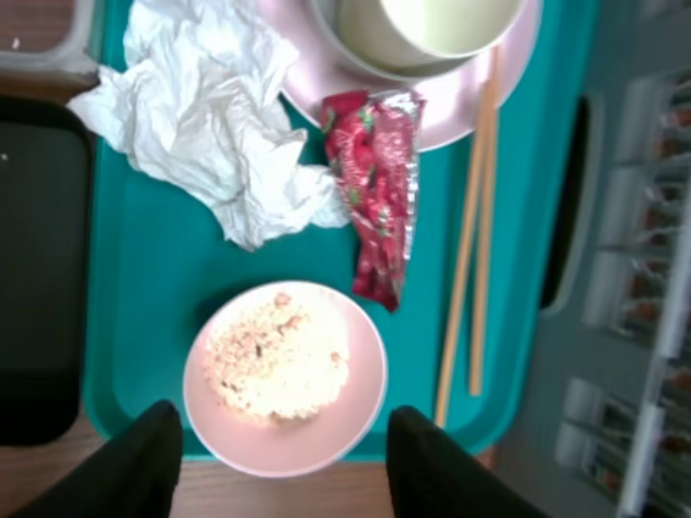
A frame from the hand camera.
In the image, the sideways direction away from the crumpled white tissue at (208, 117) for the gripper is right.
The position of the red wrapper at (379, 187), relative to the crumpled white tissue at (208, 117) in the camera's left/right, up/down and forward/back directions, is 9.5 centimeters right, 3.3 centimeters down and 2.4 centimeters forward.
